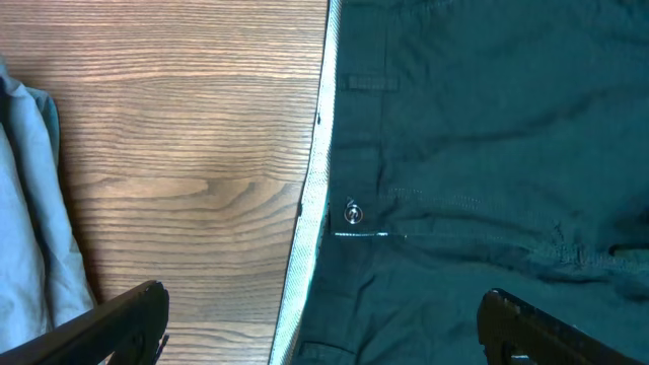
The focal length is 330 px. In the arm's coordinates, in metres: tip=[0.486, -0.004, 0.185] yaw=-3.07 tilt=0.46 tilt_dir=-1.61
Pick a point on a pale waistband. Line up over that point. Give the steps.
Pale waistband: pixel (309, 223)
Spot straight below the gripper: (312, 223)
Offset right in the picture ≈ -0.002 m
Offset up in the picture ≈ 0.000 m
Picture right, in the arm's axes = (cos(yaw), sin(yaw)) = (cos(-3.07), sin(-3.07)) = (-0.997, -0.072)
Picture up, in the arm's axes = (-sin(yaw), cos(yaw)) = (0.072, -0.997)
Move = offset right × picture right + offset up × picture up = -0.002 × (-0.997, -0.072) + 0.000 × (0.072, -0.997) = (0.002, 0.000) m
Target = tip + move = (0.486, -0.004) + (0.002, 0.000) = (0.488, -0.004) m
Length of the move = √(0.002² + 0.000²) = 0.002 m
Already lined up (within 0.02 m)? 0.002 < 0.02, so yes
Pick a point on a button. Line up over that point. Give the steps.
Button: pixel (353, 213)
Spot straight below the gripper: (312, 223)
Offset right in the picture ≈ 0.036 m
Offset up in the picture ≈ 0.008 m
Picture right, in the arm's axes = (cos(yaw), sin(yaw)) = (cos(-3.07), sin(-3.07)) = (-0.997, -0.072)
Picture up, in the arm's axes = (-sin(yaw), cos(yaw)) = (0.072, -0.997)
Move = offset right × picture right + offset up × picture up = 0.036 × (-0.997, -0.072) + 0.008 × (0.072, -0.997) = (-0.035, -0.011) m
Target = tip + move = (0.486, -0.004) + (-0.035, -0.011) = (0.451, -0.015) m
Length of the move = √((-0.035)² + (-0.011)²) = 0.037 m
Already lined up (within 0.02 m)? 0.037 ≥ 0.02, so no
